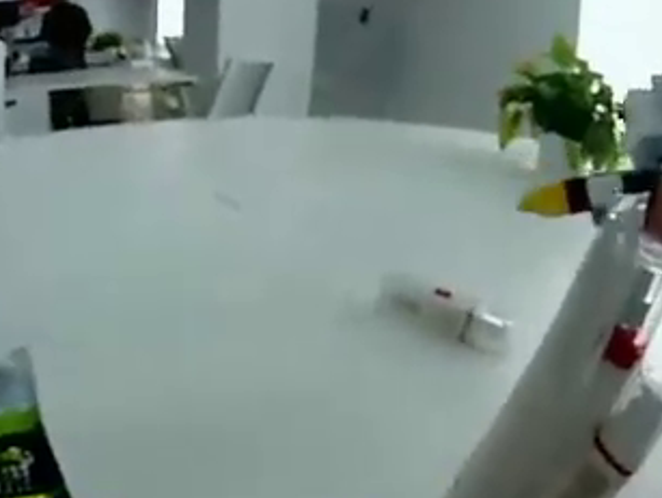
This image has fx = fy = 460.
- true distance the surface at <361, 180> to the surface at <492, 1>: 2.562 meters
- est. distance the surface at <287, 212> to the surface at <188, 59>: 2.925 meters
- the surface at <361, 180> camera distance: 0.754 meters
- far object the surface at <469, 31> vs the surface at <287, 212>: the surface at <469, 31>
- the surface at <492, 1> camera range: 2.538 meters
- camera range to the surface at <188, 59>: 3.006 meters
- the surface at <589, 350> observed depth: 0.131 meters
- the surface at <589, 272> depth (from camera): 0.121 meters
